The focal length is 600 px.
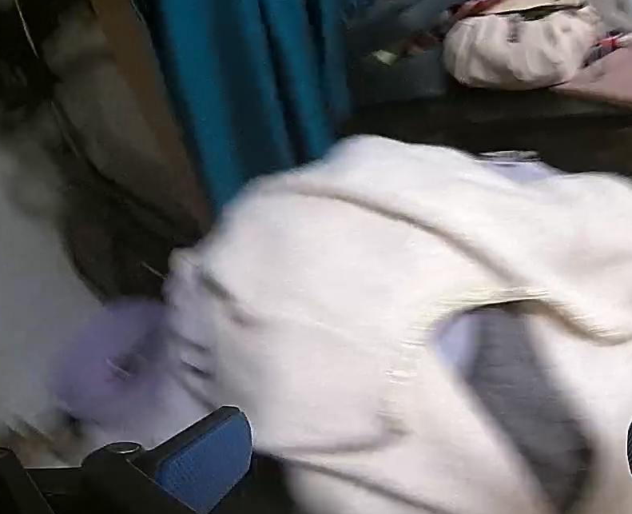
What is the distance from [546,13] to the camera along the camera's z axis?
0.692 m

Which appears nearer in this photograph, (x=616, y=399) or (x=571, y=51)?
(x=616, y=399)

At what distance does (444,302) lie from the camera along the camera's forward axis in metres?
0.354

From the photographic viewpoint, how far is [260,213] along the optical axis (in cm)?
43.4

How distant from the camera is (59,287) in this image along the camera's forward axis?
1.873m

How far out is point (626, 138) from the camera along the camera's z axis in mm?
619

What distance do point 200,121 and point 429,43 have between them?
0.334m

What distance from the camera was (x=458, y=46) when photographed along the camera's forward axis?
750mm

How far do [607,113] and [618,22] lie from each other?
264mm

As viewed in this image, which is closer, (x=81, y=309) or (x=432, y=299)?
(x=432, y=299)

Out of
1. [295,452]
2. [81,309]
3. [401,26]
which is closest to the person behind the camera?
[295,452]

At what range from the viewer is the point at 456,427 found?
1.058 feet

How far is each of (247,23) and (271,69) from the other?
71 millimetres

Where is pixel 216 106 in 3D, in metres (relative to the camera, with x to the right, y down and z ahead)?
(-0.128, -0.186, 0.728)

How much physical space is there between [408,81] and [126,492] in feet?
2.580

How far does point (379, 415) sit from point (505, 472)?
0.082 m

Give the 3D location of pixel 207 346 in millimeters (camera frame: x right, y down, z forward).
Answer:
(-74, 59, 394)

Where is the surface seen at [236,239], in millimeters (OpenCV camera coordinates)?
(-55, -12, 412)

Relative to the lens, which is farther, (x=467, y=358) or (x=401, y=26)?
(x=401, y=26)

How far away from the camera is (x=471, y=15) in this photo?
0.759 m

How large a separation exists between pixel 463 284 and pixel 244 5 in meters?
0.461

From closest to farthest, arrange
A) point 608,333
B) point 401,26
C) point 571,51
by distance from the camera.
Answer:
point 608,333 → point 571,51 → point 401,26

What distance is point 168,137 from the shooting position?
802 millimetres
